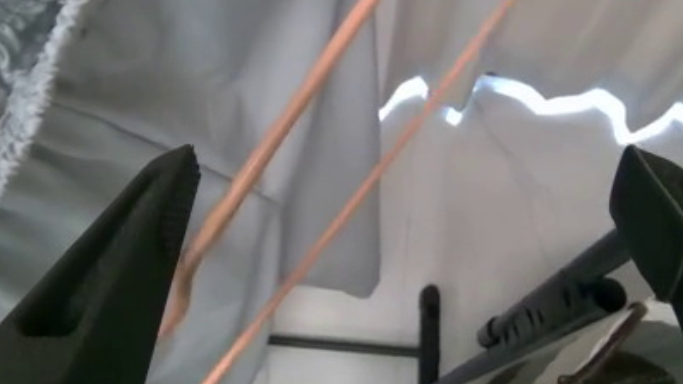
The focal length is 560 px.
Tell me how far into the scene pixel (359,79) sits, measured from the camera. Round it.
~38 cm
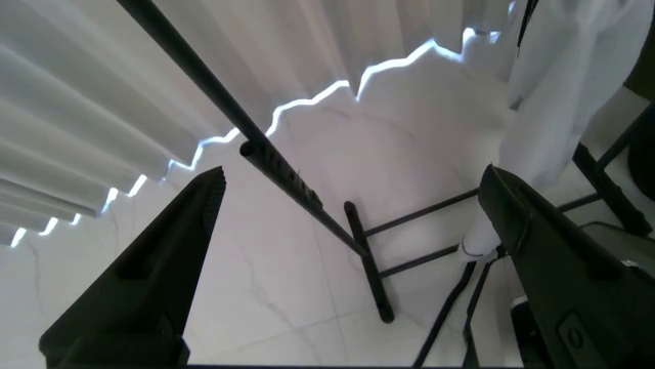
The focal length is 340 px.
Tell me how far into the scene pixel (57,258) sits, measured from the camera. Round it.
~149 cm
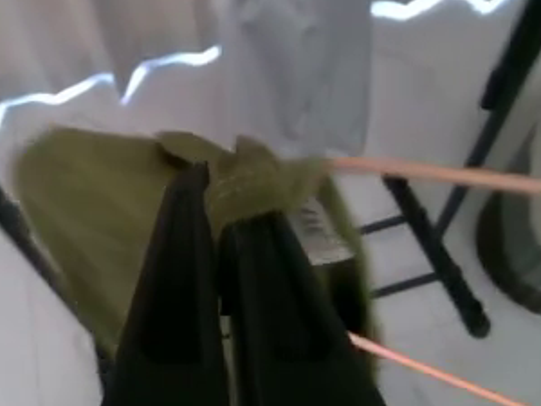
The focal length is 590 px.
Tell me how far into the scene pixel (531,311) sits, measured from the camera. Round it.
~122 cm
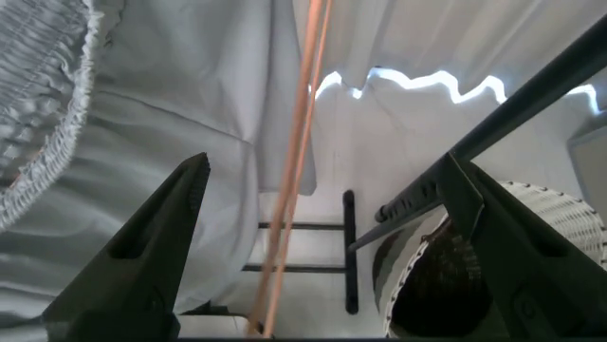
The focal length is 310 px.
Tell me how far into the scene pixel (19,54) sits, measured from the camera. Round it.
~17 cm
